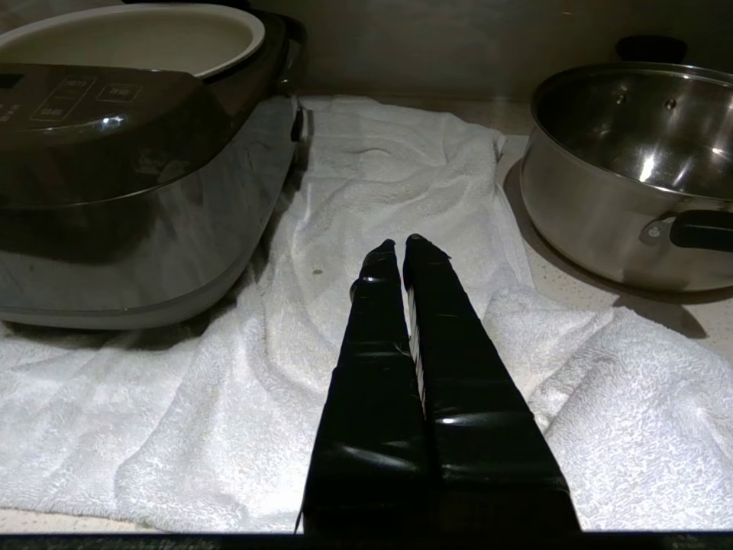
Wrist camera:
In camera coordinates, the point at column 67, row 477 has a depth of 31 centimetres.
From the lens, the point at column 305, row 428 is about 32 centimetres away.
Seen from the camera, the point at column 702, row 59 lies further off than the point at column 112, row 231 by about 28 centimetres.
As for the point at column 602, row 256 and the point at column 504, row 185, the farther away is the point at column 504, row 185.
